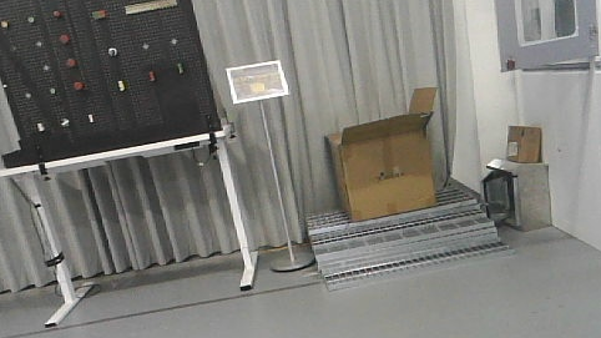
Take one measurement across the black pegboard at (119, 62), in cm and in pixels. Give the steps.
True size ~ 97.9 cm
Opposite edges: (1, 84), (201, 48)
Size in the image = sqrt((201 - 1)**2 + (84 - 48)**2) = 203 px
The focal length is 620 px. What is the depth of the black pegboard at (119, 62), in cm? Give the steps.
Depth = focal length * true size / size in the image = 620 * 97.9 / 203 = 299.0 cm
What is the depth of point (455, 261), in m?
3.136
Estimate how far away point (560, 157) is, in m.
3.225
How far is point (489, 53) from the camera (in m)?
3.699
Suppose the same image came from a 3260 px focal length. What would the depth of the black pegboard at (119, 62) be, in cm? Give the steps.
Depth = focal length * true size / size in the image = 3260 * 97.9 / 203 = 1572.2 cm
